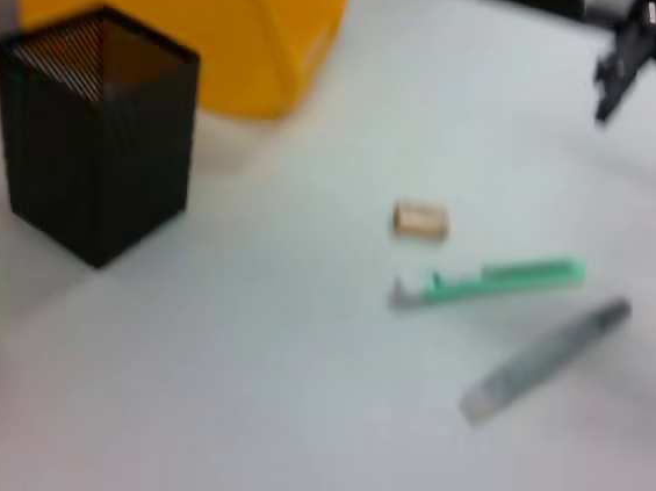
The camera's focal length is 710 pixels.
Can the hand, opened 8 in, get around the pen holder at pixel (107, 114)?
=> yep
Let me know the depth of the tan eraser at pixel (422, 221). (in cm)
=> Depth: 44.5 cm.
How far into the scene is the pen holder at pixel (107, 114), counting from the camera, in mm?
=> Depth: 310 mm.
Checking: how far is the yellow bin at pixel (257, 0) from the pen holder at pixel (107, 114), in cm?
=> ~15.3 cm
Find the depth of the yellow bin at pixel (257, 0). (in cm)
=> Estimated at 42.3 cm.
